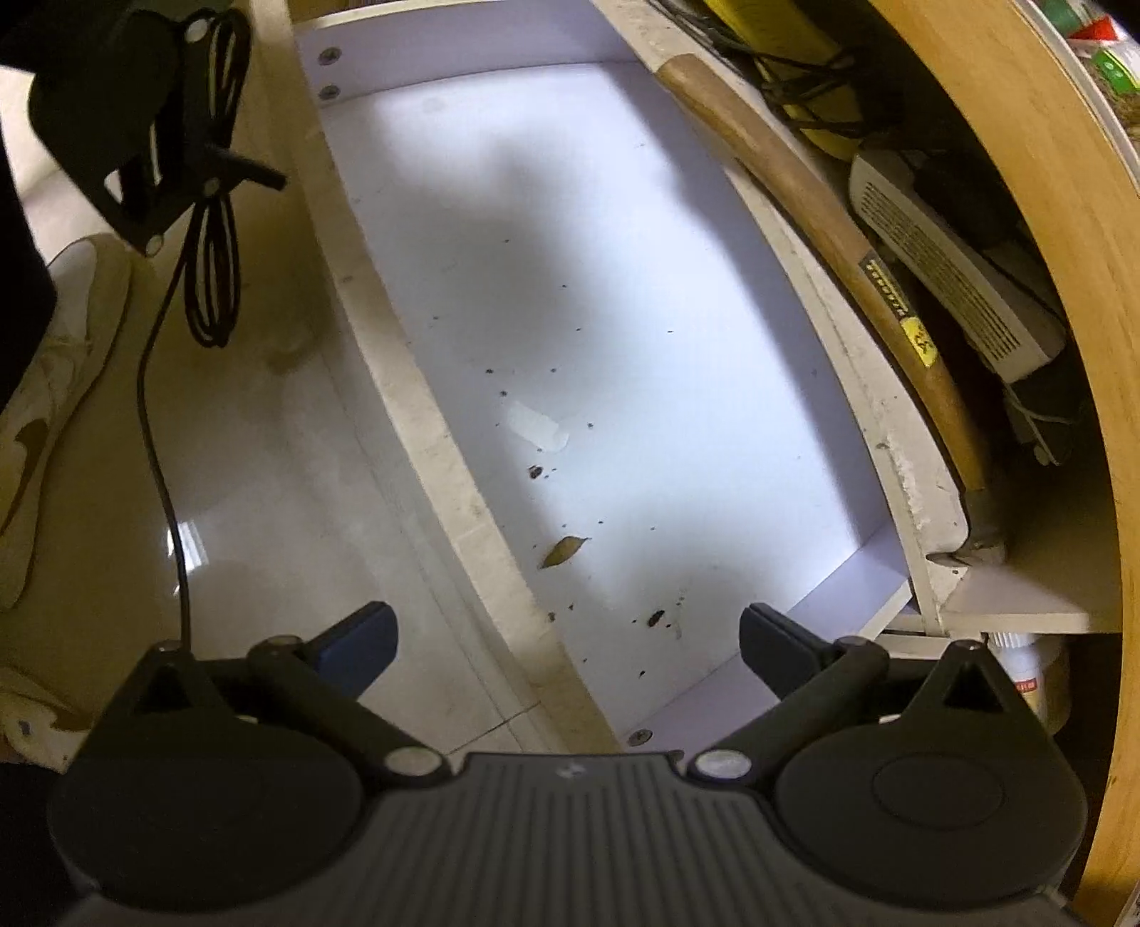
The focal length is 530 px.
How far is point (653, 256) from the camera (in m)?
0.294
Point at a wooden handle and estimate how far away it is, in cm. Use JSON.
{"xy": [856, 236], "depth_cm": 20.6}
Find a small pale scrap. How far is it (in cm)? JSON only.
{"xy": [539, 426], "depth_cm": 25.8}
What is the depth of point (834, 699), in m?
0.068
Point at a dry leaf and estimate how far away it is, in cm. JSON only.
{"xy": [565, 551], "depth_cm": 25.4}
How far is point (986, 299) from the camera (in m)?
0.190
